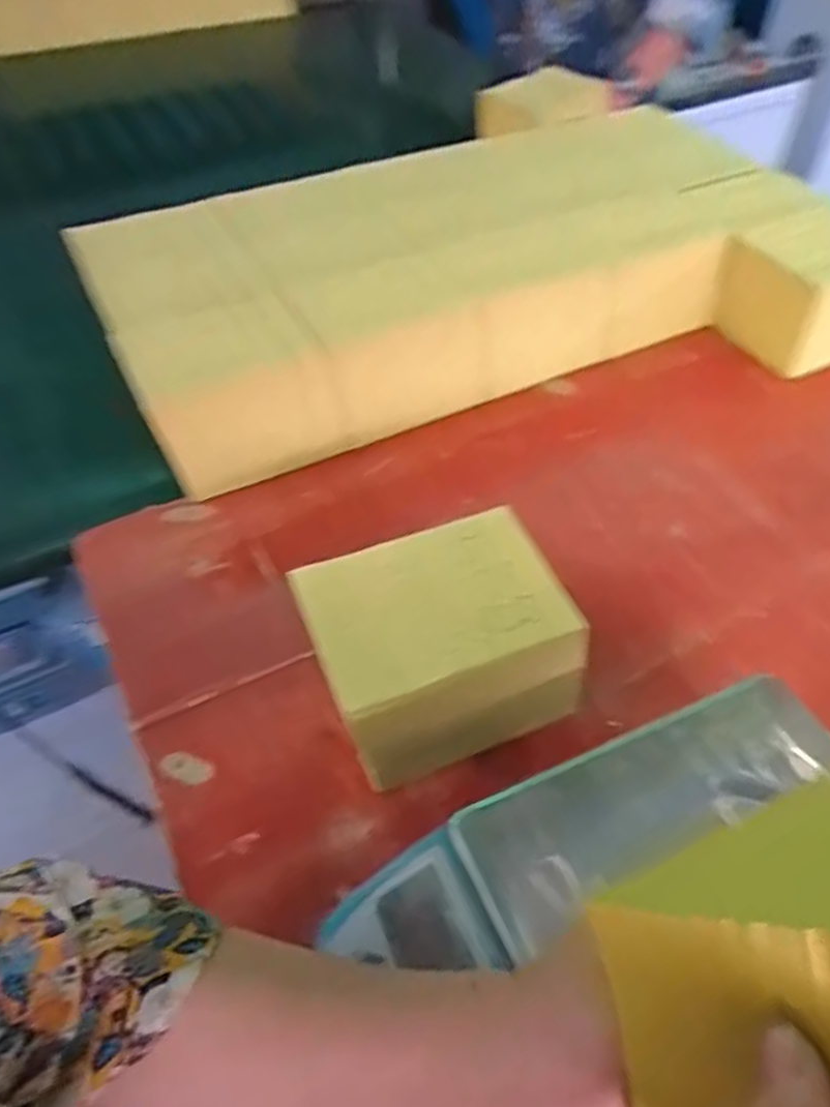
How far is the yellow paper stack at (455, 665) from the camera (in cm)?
53.3
